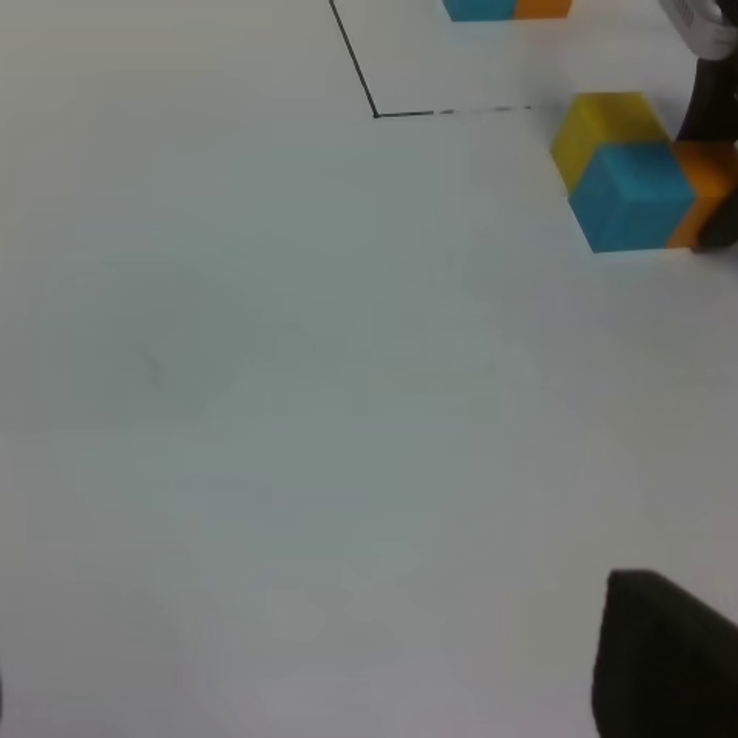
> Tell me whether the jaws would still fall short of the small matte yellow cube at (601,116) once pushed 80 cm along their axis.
no
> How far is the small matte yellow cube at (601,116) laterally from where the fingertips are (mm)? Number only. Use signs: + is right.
166
